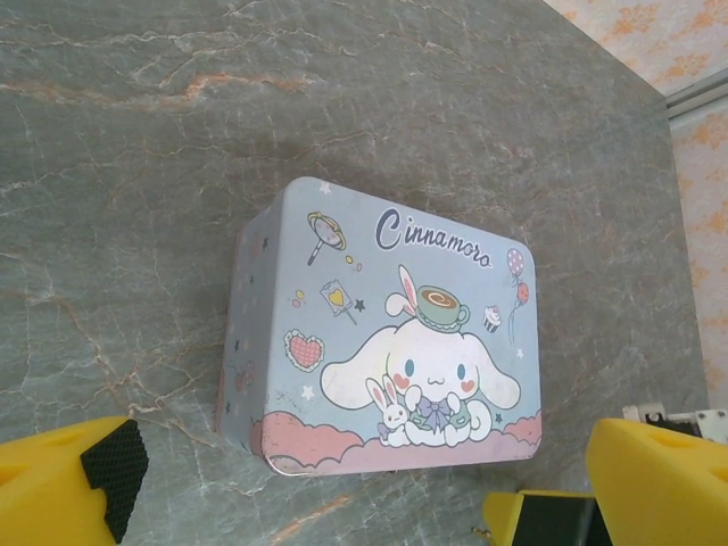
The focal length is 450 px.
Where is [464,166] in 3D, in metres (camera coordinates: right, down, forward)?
(0.091, -0.092, 0.381)

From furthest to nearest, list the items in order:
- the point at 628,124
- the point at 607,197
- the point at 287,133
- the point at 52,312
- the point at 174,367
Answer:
1. the point at 628,124
2. the point at 607,197
3. the point at 287,133
4. the point at 174,367
5. the point at 52,312

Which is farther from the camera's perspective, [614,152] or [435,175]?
[614,152]

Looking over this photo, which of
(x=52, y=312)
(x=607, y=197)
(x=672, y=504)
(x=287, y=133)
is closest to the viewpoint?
(x=672, y=504)

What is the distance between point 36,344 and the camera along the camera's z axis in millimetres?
199

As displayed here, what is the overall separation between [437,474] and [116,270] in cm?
24.0

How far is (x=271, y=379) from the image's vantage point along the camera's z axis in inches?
7.01

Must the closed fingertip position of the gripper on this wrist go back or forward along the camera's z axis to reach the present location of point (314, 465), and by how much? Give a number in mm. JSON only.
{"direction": "forward", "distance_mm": 87}

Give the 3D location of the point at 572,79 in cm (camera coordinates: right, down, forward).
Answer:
(25.0, -22.8, 51.8)

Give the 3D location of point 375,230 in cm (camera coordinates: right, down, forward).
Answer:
(0.9, -2.1, 22.0)

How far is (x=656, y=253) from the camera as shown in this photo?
55.5 centimetres

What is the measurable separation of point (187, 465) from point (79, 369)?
0.070 m

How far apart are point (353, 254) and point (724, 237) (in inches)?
26.53

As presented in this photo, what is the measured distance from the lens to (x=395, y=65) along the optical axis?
35.8cm

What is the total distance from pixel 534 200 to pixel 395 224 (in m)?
0.256

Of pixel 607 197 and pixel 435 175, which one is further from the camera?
pixel 607 197

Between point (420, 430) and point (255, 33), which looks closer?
point (420, 430)

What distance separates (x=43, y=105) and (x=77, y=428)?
0.657 feet

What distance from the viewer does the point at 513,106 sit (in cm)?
44.0

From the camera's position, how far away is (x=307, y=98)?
12.00 inches

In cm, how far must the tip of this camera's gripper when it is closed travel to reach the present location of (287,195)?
12.9

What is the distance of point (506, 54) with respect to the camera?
451 millimetres

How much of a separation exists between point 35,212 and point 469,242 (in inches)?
8.65

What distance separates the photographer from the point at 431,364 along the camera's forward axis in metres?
0.225

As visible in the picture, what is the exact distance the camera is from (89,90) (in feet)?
0.754

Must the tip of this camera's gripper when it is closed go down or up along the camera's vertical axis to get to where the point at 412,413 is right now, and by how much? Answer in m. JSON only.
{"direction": "down", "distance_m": 0.032}

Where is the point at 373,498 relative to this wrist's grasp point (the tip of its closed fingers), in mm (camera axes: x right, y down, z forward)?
(8, 105, 184)
